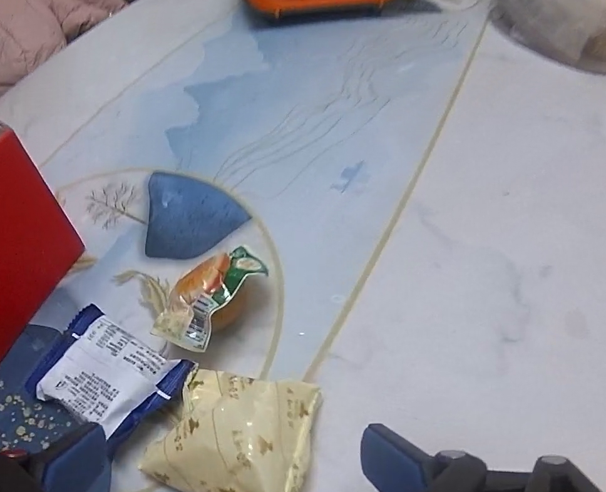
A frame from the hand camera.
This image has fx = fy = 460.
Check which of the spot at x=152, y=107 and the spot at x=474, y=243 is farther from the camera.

the spot at x=152, y=107

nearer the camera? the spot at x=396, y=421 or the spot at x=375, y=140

the spot at x=396, y=421

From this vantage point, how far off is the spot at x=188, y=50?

45.8 centimetres

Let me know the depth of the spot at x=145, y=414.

20.6 centimetres

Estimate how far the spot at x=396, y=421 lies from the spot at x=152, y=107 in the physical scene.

32.9 centimetres

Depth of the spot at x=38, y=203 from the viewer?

24.0 centimetres

